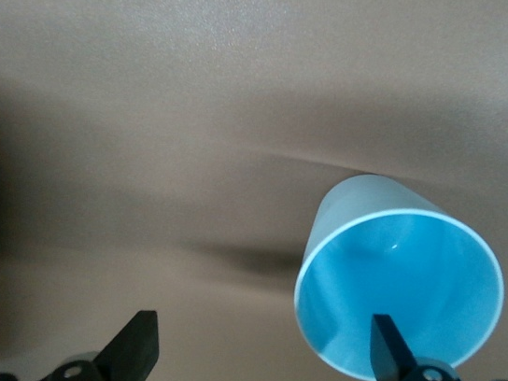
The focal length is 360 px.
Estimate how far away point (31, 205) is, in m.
0.223
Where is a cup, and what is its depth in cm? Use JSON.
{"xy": [385, 253], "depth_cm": 21.6}
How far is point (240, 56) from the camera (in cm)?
18.8
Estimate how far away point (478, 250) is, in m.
0.138
